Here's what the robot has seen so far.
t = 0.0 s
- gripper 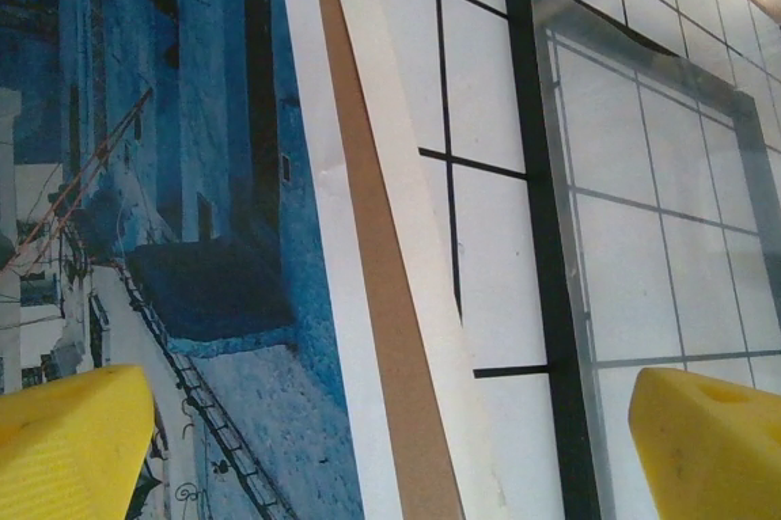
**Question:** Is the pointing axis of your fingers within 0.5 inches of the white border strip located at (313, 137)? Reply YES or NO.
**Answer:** NO.

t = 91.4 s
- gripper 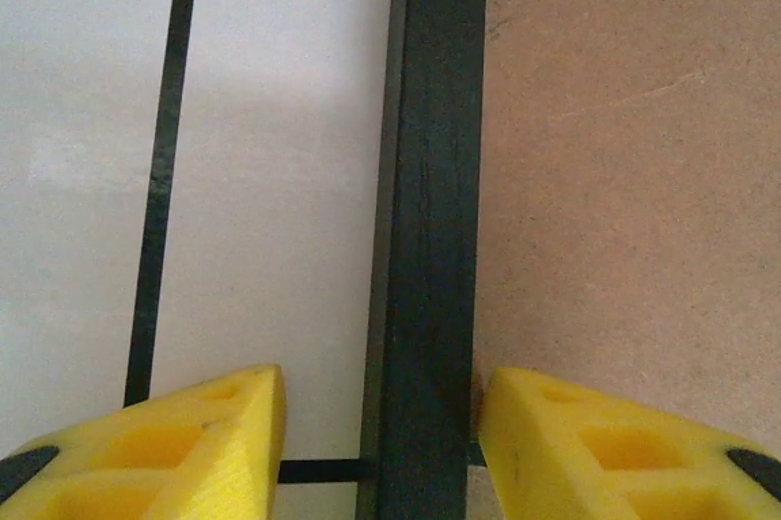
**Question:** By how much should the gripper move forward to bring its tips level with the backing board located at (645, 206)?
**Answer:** 1.4 inches.

